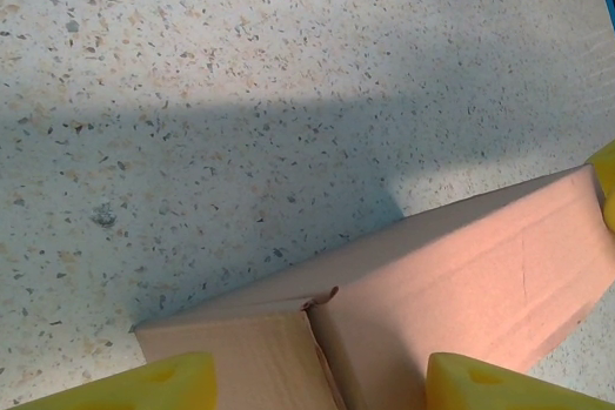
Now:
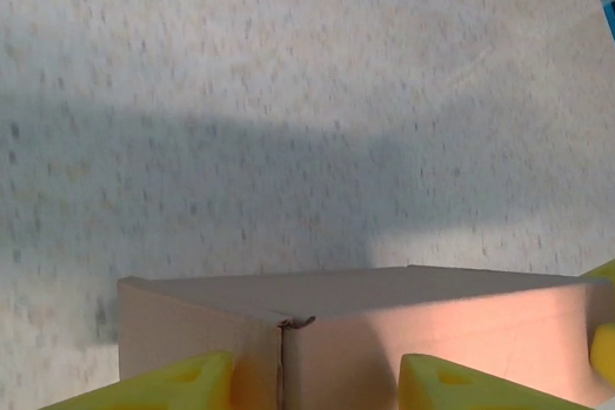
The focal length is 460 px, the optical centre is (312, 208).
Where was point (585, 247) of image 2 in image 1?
[551, 84]
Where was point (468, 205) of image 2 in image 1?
[444, 16]
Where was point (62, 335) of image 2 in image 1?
[31, 34]
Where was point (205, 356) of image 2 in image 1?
on the gripper
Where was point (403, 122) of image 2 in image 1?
out of view
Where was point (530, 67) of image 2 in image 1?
out of view
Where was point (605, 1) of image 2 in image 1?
out of view
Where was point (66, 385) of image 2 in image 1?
[40, 85]
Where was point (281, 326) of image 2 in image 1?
on the gripper
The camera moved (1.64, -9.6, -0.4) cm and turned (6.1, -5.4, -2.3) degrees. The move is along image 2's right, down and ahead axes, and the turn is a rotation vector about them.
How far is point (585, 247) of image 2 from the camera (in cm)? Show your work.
In image 1: (551, 84)
Lens distortion: small
With the camera's turn undone = (551, 84) rotated by (-6.1, 5.4, 2.3) degrees = (607, 141)
Parallax in y = 141 - 247 = -106 px
Pixels from centre = 141 - 208 = -67 px
Depth = (focal length × move down - pixels from centre × move ahead) / parallax = (460 × (-9.6) - (-67) × (-0.4)) / (-106) = (-4416 - 26.8) / (-106) = -4442.8 / (-106) = 41.9 cm
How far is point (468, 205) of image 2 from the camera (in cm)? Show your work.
In image 1: (444, 16)
Lens distortion: small
With the camera's turn undone = (444, 16) rotated by (-6.1, 5.4, 2.3) degrees = (493, 72)
Parallax in y = 72 - 205 = -133 px
Pixels from centre = 72 - 208 = -136 px
Depth = (focal length × move down - pixels from centre × move ahead) / parallax = (460 × (-9.6) - (-136) × (-0.4)) / (-133) = (-4416 - 54.4) / (-133) = -4470.4 / (-133) = 33.6 cm
